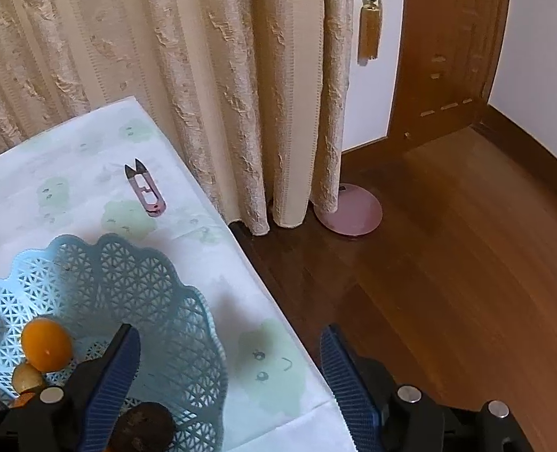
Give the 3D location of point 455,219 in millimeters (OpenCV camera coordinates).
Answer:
(766, -37, 1265)

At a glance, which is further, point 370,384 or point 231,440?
point 231,440

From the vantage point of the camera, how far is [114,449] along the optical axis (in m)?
0.134

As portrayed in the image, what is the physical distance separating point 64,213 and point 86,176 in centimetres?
5.8

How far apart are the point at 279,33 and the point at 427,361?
99.3 centimetres

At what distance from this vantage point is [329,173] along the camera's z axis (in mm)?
1036

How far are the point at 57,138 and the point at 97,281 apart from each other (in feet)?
1.041

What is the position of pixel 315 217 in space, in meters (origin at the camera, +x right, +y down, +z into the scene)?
(0.143, -0.034, 1.258)

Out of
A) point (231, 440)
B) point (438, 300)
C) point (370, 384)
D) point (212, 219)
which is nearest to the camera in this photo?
point (370, 384)

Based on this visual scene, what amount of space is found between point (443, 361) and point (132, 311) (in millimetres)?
996

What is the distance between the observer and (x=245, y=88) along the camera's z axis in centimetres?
73.6

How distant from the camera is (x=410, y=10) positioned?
97.1 cm

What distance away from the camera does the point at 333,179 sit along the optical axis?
3.490 ft

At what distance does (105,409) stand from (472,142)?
6.811 feet

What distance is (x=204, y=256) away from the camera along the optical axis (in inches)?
10.02

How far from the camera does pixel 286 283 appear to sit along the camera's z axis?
3.505ft

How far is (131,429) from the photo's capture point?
0.452 feet

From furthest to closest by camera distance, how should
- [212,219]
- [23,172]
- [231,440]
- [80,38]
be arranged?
[80,38], [23,172], [212,219], [231,440]

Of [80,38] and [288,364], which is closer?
[288,364]

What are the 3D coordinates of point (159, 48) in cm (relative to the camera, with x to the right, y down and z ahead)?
(-23.6, -38.1, 58.7)

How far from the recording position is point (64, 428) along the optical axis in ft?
0.179

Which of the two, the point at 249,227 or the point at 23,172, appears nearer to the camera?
the point at 23,172

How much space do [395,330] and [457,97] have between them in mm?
1322
